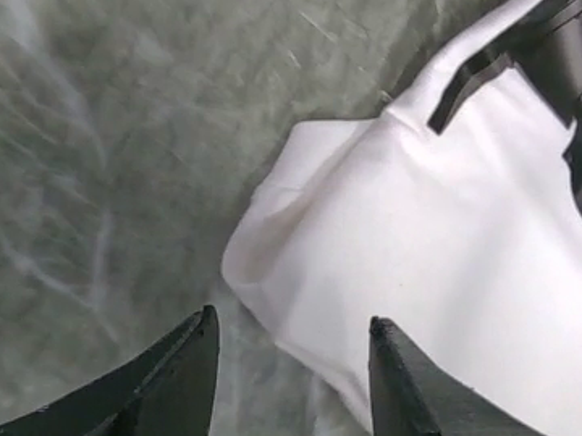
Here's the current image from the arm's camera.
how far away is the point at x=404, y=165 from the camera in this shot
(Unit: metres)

Estimated at 0.202 metres.

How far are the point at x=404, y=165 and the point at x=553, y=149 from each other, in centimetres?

~5.8 centimetres

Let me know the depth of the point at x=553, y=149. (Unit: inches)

The point at x=553, y=149 sits about 8.6 inches away.

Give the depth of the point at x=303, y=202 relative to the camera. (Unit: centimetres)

That's 19.6 centimetres.

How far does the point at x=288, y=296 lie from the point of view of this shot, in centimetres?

18.5 centimetres, roughly.

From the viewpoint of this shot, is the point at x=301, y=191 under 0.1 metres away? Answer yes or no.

no

